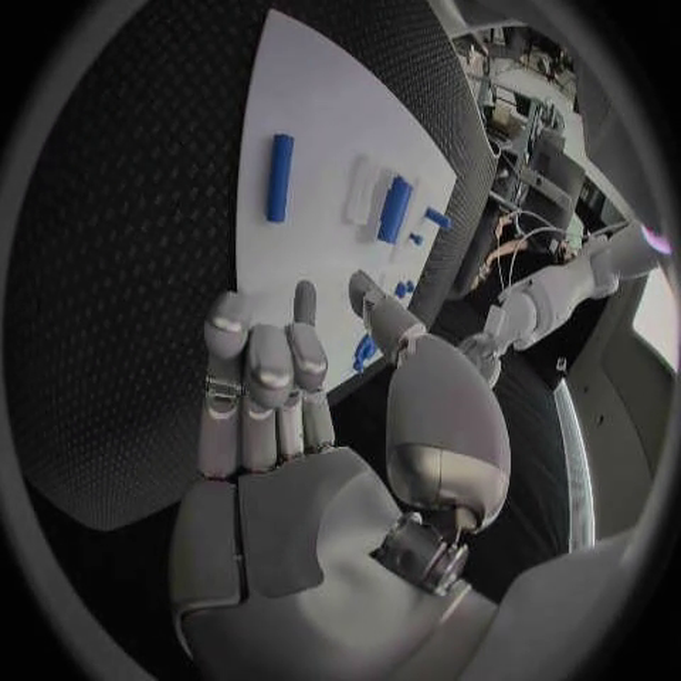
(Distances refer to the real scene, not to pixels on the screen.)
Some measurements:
From point x=319, y=277 to point x=285, y=163 it is 10.7 cm.
Point x=463, y=212 lies at roughly 39.1 cm from the camera.
From the lens, point x=422, y=193 is about 23.5 cm away.
Point x=319, y=277 sits 20.1 cm from the camera.
Along the optical axis, point x=414, y=256 is offset behind point x=250, y=290 by 16.4 cm.
Point x=264, y=301 and point x=463, y=212 are 51.6 cm apart.
Point x=285, y=163 sits 10.3 cm from the camera.
